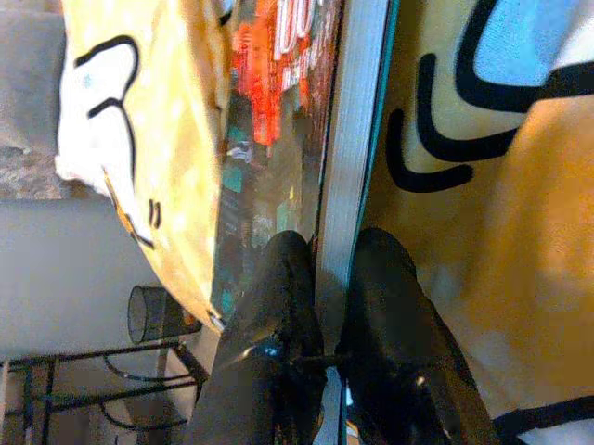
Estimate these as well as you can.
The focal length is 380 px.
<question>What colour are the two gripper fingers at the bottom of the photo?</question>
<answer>Black</answer>
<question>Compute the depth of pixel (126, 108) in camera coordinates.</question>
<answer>approximately 25.2 centimetres</answer>
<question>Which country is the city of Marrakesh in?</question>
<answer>Marrakesh is in Morocco.</answer>
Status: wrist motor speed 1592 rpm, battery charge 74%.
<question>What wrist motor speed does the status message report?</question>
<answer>The reported wrist motor speed is 1592 rpm.</answer>
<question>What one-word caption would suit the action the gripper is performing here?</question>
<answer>Gripping</answer>
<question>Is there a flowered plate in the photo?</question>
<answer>No, there is no flowered plate in view.</answer>
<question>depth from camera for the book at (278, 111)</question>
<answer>approximately 14.0 centimetres</answer>
